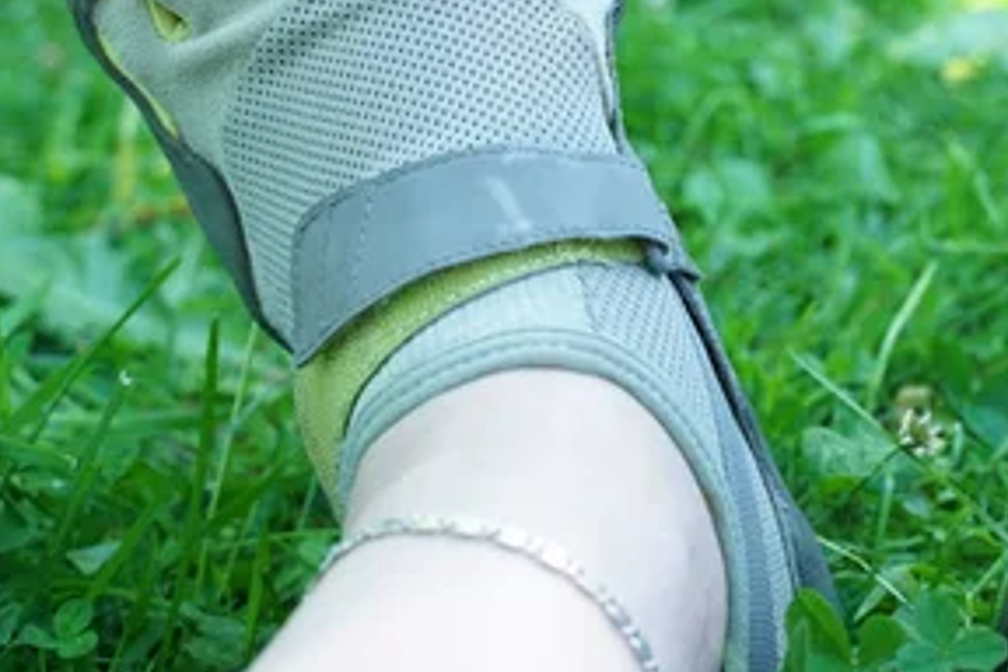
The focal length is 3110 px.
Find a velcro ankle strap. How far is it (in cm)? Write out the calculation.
Position in the image: (463, 225)
Edges: (295, 267), (649, 183)
Apparent size = √((649 − 295)² + (267 − 183)²) = 364 px
True size ≈ 6.1 cm
Depth = focal length × true size ÷ apparent size = 3110 × 6.1 ÷ 364 = 52.1 cm
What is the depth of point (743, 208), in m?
0.66
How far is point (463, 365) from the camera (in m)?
0.49
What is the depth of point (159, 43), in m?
0.59
